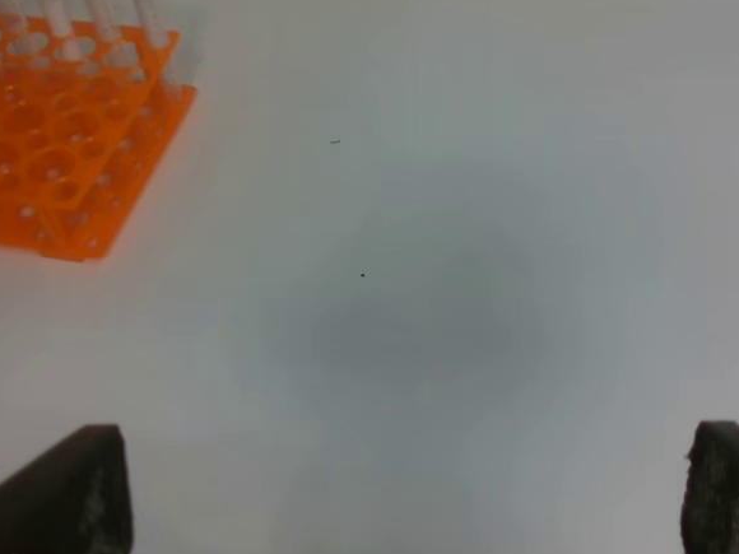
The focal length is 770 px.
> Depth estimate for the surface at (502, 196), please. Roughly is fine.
About 50 cm from the camera.
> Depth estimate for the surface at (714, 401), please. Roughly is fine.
About 40 cm from the camera.
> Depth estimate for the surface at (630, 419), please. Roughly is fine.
About 40 cm from the camera.
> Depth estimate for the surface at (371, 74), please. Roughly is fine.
About 58 cm from the camera.
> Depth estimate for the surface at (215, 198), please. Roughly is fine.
About 50 cm from the camera.
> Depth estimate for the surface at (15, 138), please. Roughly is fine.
About 45 cm from the camera.
